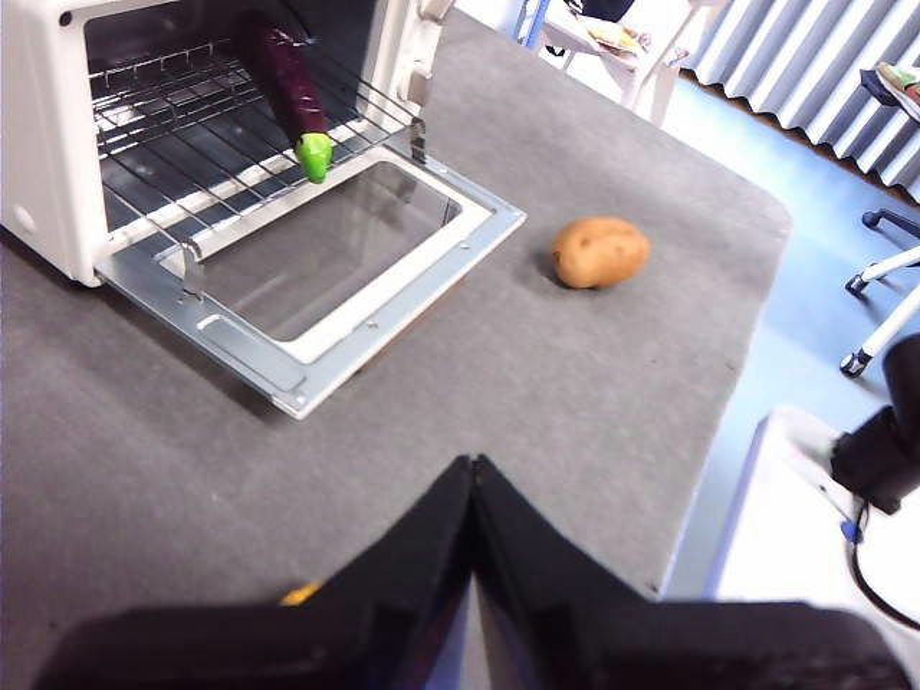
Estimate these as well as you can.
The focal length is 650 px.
Knock the brown potato at [600, 252] into the oven at [36, 173]: which way does the oven at [36, 173] go on camera, left or right?
Left
Suppose the camera were aimed squarely at the oven at [36, 173]. Which way, right or left, should it pan to center the brown potato at [600, 252]?
Right
A rangefinder aimed at the brown potato at [600, 252] accidentally measured the oven at [36, 173] instead. Is the resulting reading for the brown potato at [600, 252] too low or too high?
Too low
